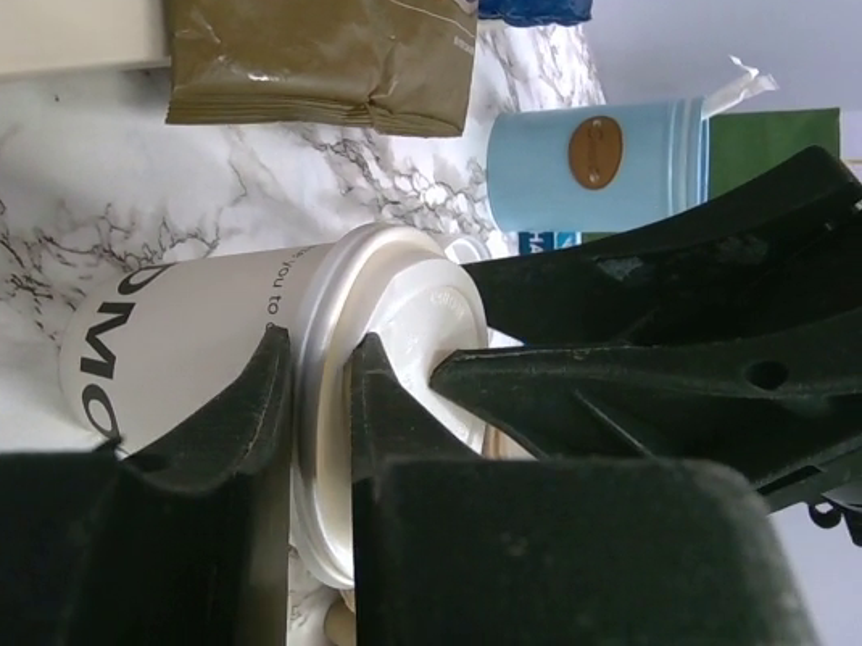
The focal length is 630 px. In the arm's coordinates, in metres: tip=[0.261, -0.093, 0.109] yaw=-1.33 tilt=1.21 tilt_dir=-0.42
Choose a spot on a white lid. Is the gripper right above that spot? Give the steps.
White lid: at (387, 282)
Spot straight below the gripper: (168, 329)
Error right in the picture: about 0.010 m
Error up in the picture: about 0.015 m
Picture right, in the arm's axes = (cos(yaw), sin(yaw)) = (cos(-1.33), sin(-1.33)) = (0.238, -0.971)
Picture up, in the arm's axes = (-sin(yaw), cos(yaw)) = (0.971, 0.238)
Move = error right * picture right + error up * picture up = 0.010 * (0.238, -0.971) + 0.015 * (0.971, 0.238) = (0.017, -0.006) m
New position = tip + move = (0.261, -0.093) + (0.017, -0.006) = (0.278, -0.099) m
Length of the move = sqrt(0.017^2 + (-0.006)^2) = 0.018 m
Lined up (within 0.02 m)? 0.018 < 0.02, so yes
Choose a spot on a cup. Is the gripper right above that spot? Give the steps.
Cup: at (158, 340)
Spot straight below the gripper: (168, 329)
Error right in the picture: about -0.004 m
Error up in the picture: about -0.002 m
Picture right, in the arm's axes = (cos(yaw), sin(yaw)) = (cos(-1.33), sin(-1.33)) = (0.238, -0.971)
Picture up, in the arm's axes = (-sin(yaw), cos(yaw)) = (0.971, 0.238)
Move = error right * picture right + error up * picture up = -0.004 * (0.238, -0.971) + (-0.002) * (0.971, 0.238) = (-0.003, 0.003) m
New position = tip + move = (0.261, -0.093) + (-0.003, 0.003) = (0.258, -0.090) m
Length of the move = sqrt((-0.003)^2 + 0.003^2) = 0.004 m
Lined up (within 0.02 m)? 0.004 < 0.02, so yes
